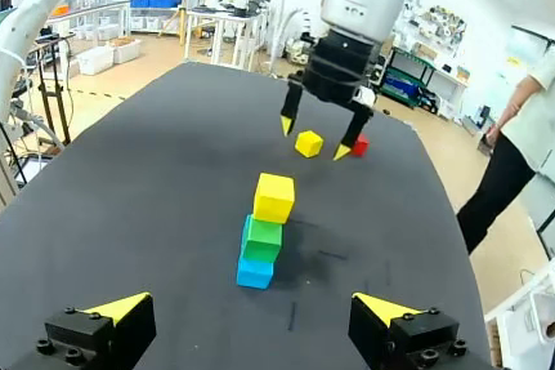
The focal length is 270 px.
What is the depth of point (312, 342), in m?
0.228
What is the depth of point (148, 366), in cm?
18.3
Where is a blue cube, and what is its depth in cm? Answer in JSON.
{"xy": [255, 275], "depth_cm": 24.5}
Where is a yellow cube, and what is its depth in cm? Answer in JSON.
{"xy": [274, 191], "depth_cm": 23.1}
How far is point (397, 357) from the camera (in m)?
0.065
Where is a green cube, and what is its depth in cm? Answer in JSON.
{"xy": [260, 236], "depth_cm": 23.3}
